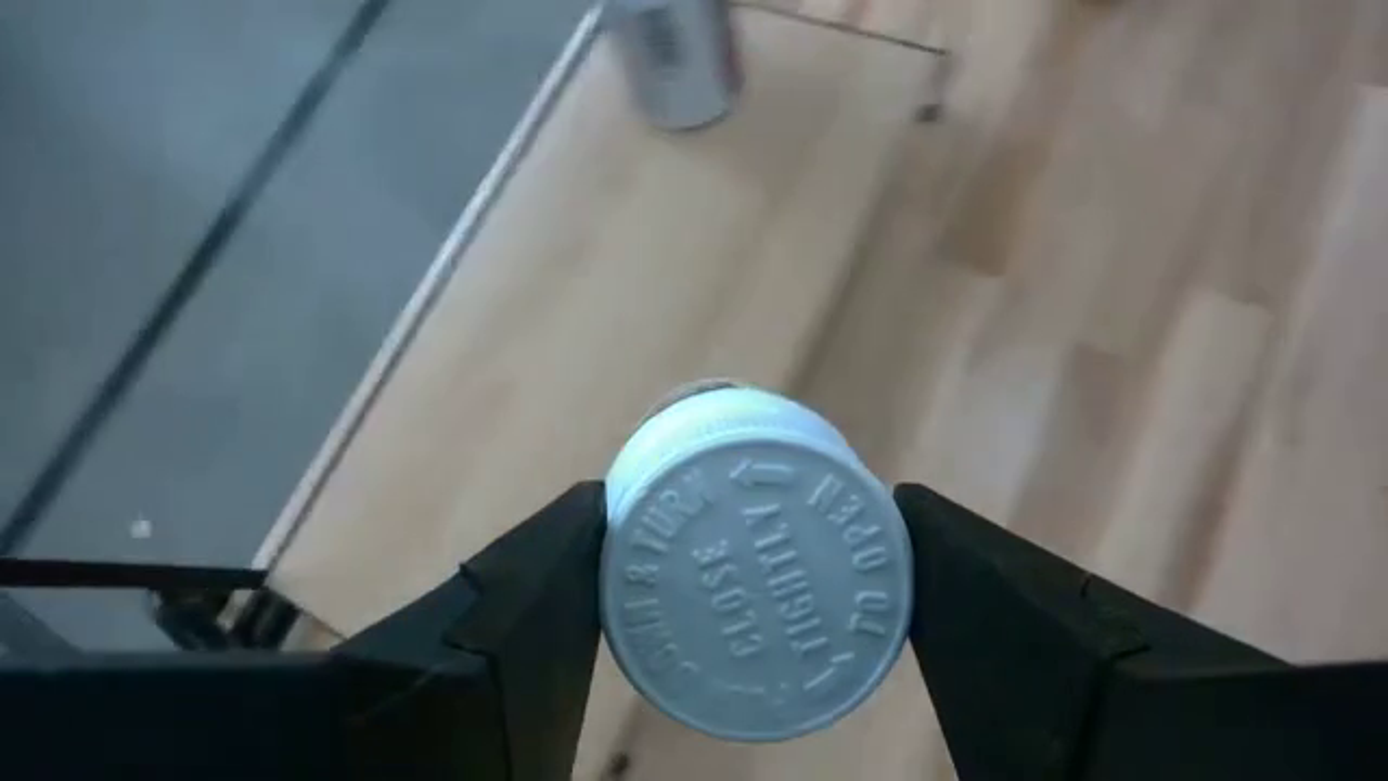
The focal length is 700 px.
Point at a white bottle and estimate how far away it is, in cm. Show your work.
Location: (747, 575)
Opposite edges: (601, 561), (911, 561)
Size in the image = 911 − 601 = 310 px
Actual size ≈ 4.1 cm
Depth = focal length × actual size / size in the image = 700 × 4.1 / 310 = 9.3 cm
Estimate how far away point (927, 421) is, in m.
0.357
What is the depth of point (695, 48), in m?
0.326
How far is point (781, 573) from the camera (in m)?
0.092
